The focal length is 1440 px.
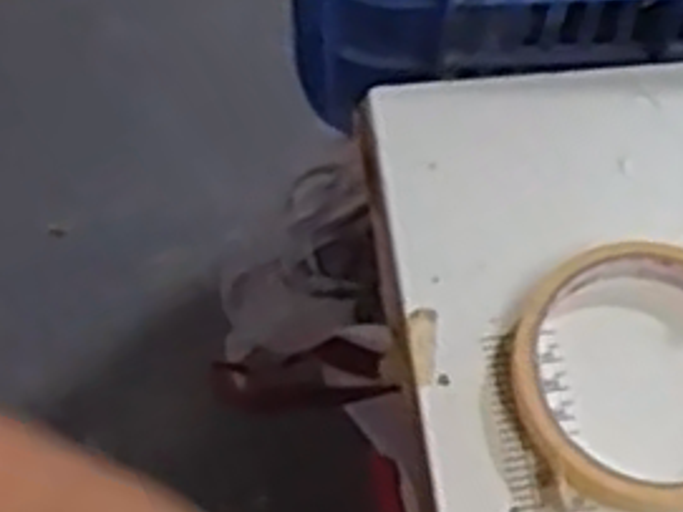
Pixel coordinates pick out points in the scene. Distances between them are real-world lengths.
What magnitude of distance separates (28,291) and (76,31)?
0.245m

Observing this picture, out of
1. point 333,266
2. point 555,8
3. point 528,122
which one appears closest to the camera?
point 528,122

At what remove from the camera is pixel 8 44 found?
1.324 m

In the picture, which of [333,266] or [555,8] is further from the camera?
[333,266]

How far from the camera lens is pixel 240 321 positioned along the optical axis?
107.8cm

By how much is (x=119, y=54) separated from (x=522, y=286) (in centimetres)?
90.1

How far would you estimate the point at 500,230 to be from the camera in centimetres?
48.9

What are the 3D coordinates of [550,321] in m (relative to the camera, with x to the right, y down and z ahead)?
(0.069, 0.022, 0.474)

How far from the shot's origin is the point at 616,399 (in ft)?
1.541

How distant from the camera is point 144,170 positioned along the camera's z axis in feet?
4.152

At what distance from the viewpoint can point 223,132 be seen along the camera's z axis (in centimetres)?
126.0

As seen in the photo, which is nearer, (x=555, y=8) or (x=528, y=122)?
(x=528, y=122)

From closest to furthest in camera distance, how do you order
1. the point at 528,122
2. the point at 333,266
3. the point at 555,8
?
1. the point at 528,122
2. the point at 555,8
3. the point at 333,266

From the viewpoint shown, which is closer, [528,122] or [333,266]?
[528,122]

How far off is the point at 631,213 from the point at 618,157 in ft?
0.070

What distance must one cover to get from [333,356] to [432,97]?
1.137 ft

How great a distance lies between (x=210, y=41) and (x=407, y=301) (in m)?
0.862

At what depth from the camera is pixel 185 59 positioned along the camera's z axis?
1303 millimetres

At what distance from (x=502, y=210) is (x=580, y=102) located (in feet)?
0.182

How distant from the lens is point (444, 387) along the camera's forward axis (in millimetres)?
468

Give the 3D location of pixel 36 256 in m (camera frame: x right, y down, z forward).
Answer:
(-0.269, 0.000, 1.282)

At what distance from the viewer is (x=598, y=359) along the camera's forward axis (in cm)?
47.3

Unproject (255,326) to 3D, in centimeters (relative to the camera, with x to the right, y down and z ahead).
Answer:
(-6.3, 5.2, 107.7)
